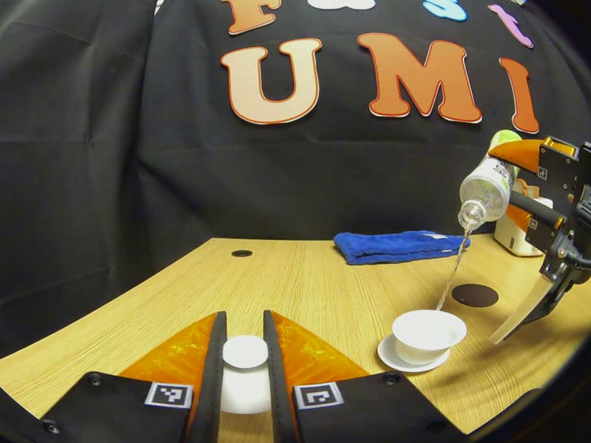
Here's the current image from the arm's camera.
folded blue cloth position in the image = (398, 245)
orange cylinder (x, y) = Not in view.
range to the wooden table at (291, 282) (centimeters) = 50
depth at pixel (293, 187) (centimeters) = 75
